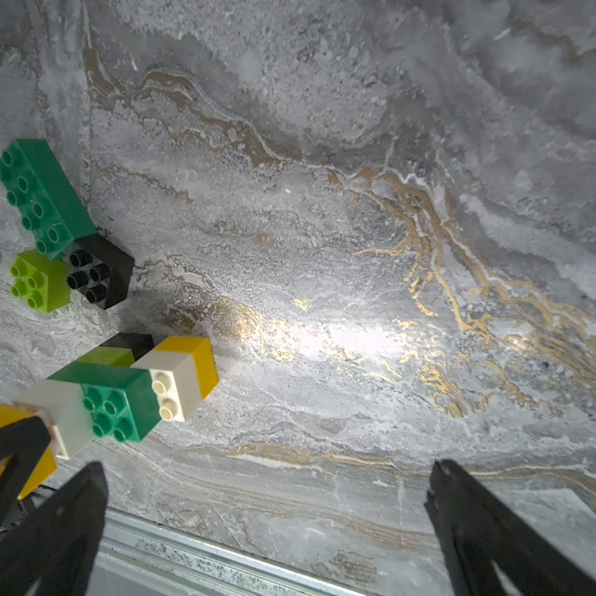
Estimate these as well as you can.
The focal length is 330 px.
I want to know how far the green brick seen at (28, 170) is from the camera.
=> 204 mm
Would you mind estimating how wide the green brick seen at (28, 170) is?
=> 36 mm
